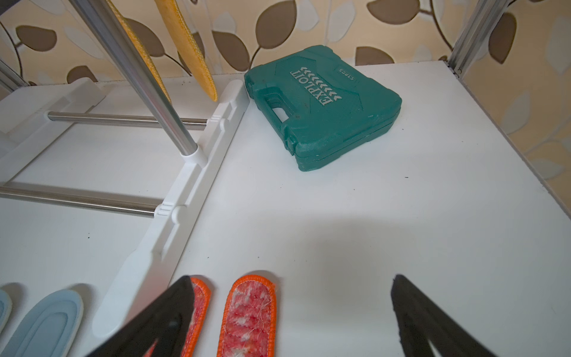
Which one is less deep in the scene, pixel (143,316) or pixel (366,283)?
pixel (143,316)
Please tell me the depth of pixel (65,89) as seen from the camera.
436 millimetres
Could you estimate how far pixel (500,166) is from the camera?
291 millimetres
